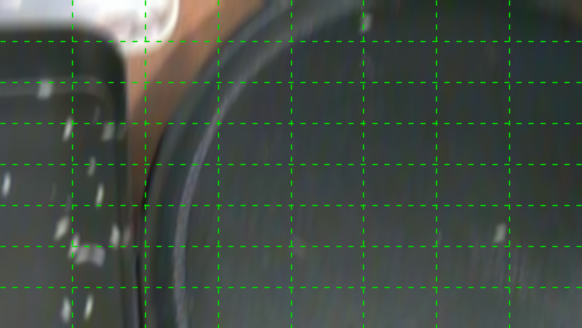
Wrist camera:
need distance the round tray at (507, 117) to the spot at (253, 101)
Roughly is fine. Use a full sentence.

The actual distance between the round tray at (507, 117) and the spot at (253, 101) is close to 0.14 meters.

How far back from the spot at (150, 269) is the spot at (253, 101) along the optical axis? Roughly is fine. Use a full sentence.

Depth-wise, the spot at (253, 101) exceeds the spot at (150, 269) by 0.05 meters.

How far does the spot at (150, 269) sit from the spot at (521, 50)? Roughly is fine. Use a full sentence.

The real-world distance between the spot at (521, 50) and the spot at (150, 269) is approximately 0.24 meters.

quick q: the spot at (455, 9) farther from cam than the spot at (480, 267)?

yes

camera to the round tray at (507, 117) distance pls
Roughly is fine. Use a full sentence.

Measured from the camera, the round tray at (507, 117) is 0.37 meters away.

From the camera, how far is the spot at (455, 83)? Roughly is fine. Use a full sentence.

The spot at (455, 83) has a depth from the camera of 0.37 meters.

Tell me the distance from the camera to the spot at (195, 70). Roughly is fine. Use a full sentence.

From the viewpoint of this photo, the spot at (195, 70) is 0.34 meters away.

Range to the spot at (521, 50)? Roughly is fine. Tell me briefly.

The spot at (521, 50) is at a depth of 0.39 meters.

